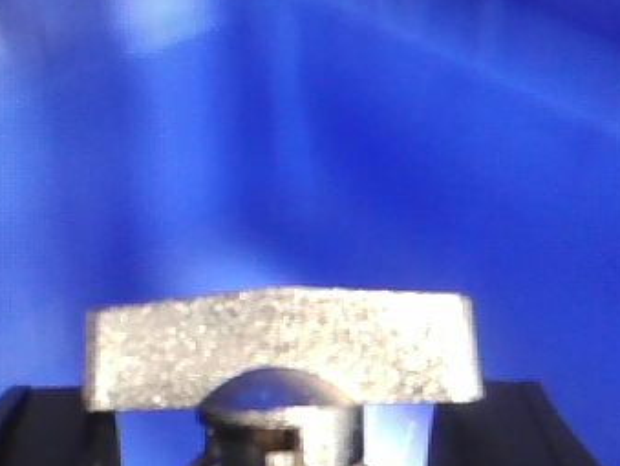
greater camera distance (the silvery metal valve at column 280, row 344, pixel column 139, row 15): Pixel column 139, row 15.
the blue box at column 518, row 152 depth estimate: 38.2 cm.
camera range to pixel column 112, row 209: 45.0 cm.
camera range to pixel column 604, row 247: 37.2 cm.
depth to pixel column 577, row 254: 38.2 cm.
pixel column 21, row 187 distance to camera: 41.7 cm.
